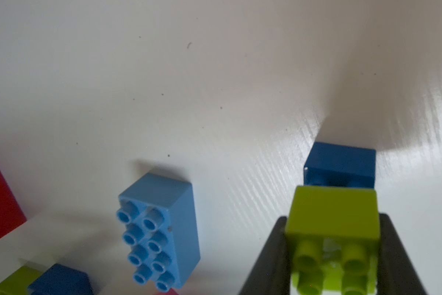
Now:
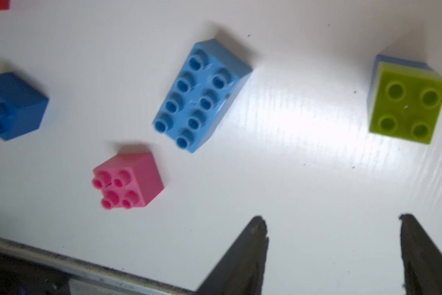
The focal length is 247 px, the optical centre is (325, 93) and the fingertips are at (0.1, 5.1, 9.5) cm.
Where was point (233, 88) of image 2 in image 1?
[168, 220]
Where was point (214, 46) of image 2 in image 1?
[141, 185]
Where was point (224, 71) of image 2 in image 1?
[153, 209]
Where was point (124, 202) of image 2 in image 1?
out of view
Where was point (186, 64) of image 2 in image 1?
[119, 220]
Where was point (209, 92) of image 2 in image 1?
[155, 233]
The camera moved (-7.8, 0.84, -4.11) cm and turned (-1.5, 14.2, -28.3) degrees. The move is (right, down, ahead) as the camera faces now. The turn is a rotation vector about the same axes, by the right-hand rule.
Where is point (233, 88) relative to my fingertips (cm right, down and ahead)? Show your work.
Match in image 1: (168, 220)
Lens distortion: small
Corrected for the turn = (168, 220) rotated by (1.5, -14.2, 28.3) degrees = (12, 115)
Parallax in x = 12 - 233 = -221 px
Pixels from centre = 12 - 325 = -313 px
Depth = (focal length · move right - pixels from centre · move ahead) / parallax = (247 · (-7.8) - (-313) · (-4.11)) / (-221) = (-1926.6 - 1286.43) / (-221) = -3213.03 / (-221) = 14.5 cm
Right of the camera = (x - centre x) · depth / focal length = (233 - 325) · 14.5 / 247 = -5.4 cm
Down from the camera = (y - centre y) · depth / focal length = (88 - 93) · 14.5 / 247 = -0.3 cm
Offset = (right, down, depth) - fingertips = (-5.4, -0.3, 14.5) - (0.1, 5.1, 9.5) = (-5.5, -5.4, 5.0) cm
Between the fingers? no
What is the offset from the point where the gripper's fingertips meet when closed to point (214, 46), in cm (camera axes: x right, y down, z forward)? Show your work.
Match in image 1: (141, 185)
Lens distortion: small
Corrected for the turn = (141, 185) rotated by (1.5, -14.2, 28.3) degrees = (-5, 60)
Parallax in x = -5 - 214 = -219 px
Pixels from centre = -5 - 325 = -330 px
Depth = (focal length · move right - pixels from centre · move ahead) / parallax = (247 · (-7.8) - (-330) · (-4.11)) / (-219) = (-1926.6 - 1356.3) / (-219) = -3282.9 / (-219) = 15.0 cm
Right of the camera ≈ -6.8 cm
Down from the camera ≈ -2.6 cm
Offset = (right, down, depth) - fingertips = (-6.8, -2.6, 15.0) - (0.1, 5.1, 9.5) = (-6.9, -7.7, 5.5) cm
Between the fingers? no
